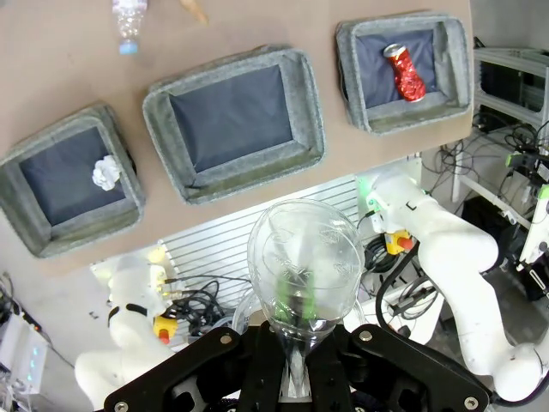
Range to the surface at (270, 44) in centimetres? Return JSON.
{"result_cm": 51.0}
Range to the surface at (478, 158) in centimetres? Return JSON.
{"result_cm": 197.8}
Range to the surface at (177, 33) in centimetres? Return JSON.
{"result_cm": 45.6}
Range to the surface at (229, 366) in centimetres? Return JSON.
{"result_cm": 9.9}
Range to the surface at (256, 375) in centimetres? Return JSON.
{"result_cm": 8.9}
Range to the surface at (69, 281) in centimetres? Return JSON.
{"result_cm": 162.5}
